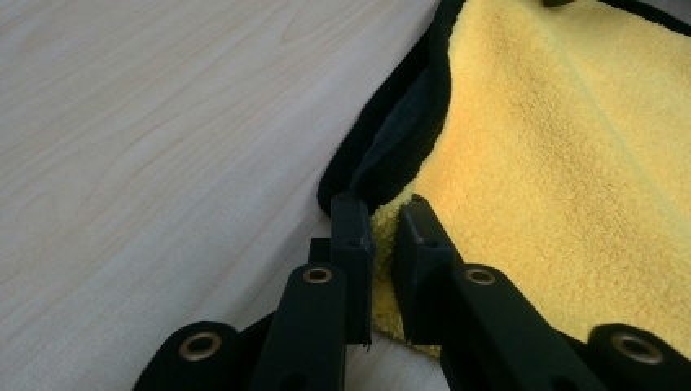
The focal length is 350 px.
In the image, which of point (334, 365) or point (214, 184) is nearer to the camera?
point (334, 365)

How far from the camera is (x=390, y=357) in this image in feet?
0.30

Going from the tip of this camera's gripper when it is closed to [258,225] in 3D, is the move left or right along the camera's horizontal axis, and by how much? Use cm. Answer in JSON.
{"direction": "left", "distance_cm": 3.8}

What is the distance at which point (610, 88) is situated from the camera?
13.7 cm

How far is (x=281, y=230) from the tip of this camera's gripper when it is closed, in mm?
32

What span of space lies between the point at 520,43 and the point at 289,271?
12.4 centimetres

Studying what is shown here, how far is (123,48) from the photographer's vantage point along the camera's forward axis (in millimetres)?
141

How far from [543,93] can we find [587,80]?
30mm

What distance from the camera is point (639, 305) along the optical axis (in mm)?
89

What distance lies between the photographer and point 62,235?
107mm

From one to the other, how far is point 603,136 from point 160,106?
0.15 m

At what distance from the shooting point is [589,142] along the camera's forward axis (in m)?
0.11

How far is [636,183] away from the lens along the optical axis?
0.10m

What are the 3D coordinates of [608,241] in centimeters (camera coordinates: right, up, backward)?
(7.3, -1.3, -9.6)

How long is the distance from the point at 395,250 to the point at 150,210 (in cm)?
8.0

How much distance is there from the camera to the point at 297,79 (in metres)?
0.14

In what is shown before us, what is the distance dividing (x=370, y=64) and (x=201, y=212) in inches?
3.58

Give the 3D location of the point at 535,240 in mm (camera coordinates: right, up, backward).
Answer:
(52, -12, -96)

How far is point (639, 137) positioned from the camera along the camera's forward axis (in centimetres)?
12.2

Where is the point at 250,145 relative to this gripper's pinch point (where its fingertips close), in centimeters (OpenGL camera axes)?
(-4.4, 2.4, -1.5)

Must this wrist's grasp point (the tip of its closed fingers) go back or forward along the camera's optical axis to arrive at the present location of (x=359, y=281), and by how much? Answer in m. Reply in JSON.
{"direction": "back", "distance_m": 0.039}

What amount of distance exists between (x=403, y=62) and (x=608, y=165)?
0.09 m

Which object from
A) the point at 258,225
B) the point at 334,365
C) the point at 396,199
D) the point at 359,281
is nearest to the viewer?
the point at 334,365

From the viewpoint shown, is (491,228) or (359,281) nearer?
(359,281)

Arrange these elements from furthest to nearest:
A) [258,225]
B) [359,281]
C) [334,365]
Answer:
[258,225] > [359,281] > [334,365]

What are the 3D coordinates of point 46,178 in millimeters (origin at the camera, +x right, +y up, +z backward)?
(-97, 5, -114)
